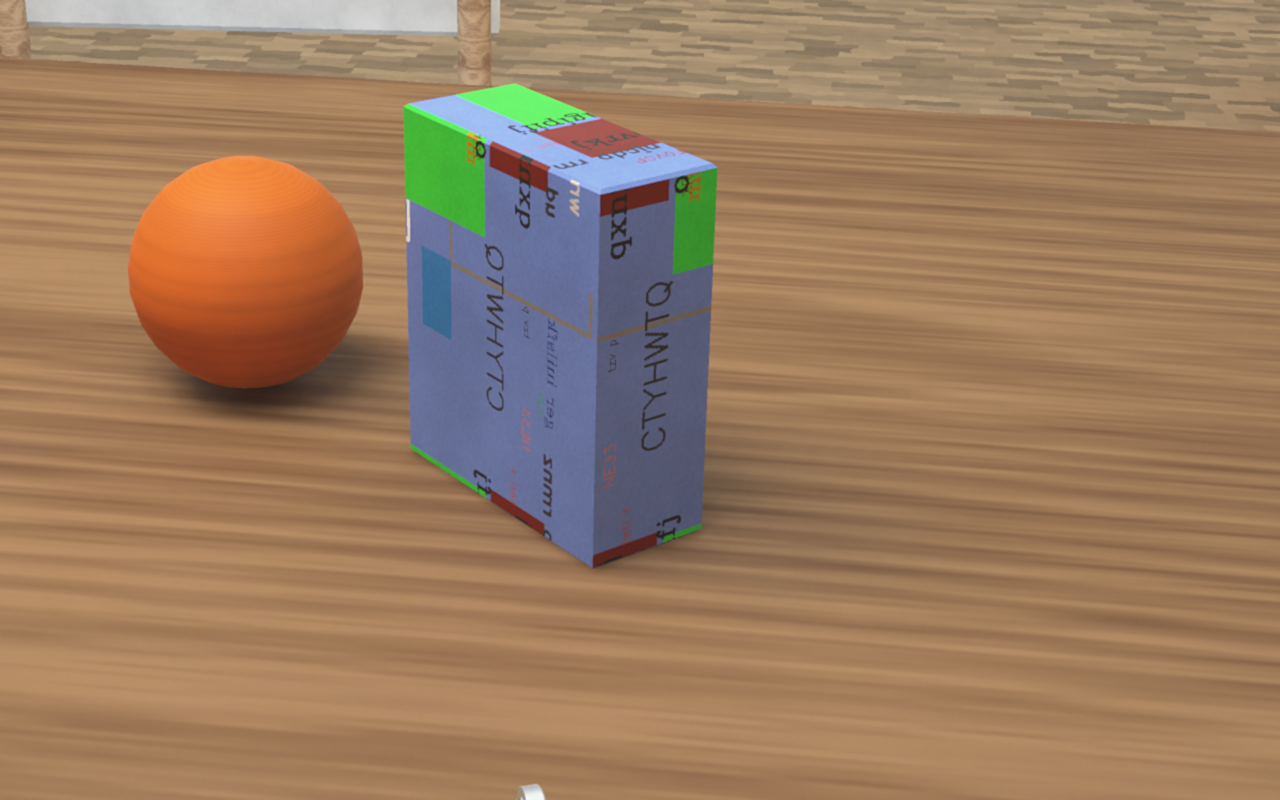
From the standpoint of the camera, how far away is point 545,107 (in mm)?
450

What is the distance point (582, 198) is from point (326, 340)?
0.12m

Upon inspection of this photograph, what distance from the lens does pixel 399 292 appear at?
0.58 metres

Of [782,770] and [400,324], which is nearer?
[782,770]

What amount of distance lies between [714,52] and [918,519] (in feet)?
10.63

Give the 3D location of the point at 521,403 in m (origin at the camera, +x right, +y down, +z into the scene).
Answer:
(-0.025, 0.001, 0.442)

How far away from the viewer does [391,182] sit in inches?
26.01

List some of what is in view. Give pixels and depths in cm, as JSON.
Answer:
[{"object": "ball", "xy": [245, 272], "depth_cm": 48.0}]

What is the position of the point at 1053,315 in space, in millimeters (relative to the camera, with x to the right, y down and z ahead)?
(115, -23, 573)

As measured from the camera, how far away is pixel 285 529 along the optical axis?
1.472ft

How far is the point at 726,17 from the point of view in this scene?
3865 mm

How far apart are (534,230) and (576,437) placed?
4.4 cm

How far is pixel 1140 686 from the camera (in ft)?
1.31

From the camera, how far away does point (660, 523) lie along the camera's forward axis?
44.4cm

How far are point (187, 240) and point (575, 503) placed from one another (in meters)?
0.12

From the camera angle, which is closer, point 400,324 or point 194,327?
point 194,327

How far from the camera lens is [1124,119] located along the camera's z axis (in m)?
3.33

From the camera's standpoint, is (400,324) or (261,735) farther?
(400,324)
